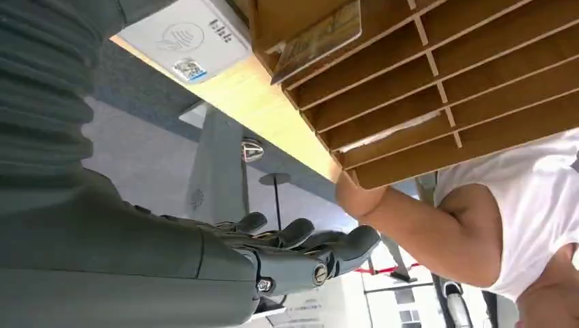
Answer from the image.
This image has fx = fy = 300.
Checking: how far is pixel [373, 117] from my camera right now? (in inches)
Maybe 10.0 in.

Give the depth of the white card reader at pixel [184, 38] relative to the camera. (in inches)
Its depth is about 9.3 in.

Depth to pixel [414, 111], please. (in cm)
23.6 cm or so.

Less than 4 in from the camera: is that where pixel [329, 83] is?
nope

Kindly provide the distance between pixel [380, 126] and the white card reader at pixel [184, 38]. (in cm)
It comes to 17.6 cm.

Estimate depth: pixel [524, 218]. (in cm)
Its depth is about 58.7 cm.

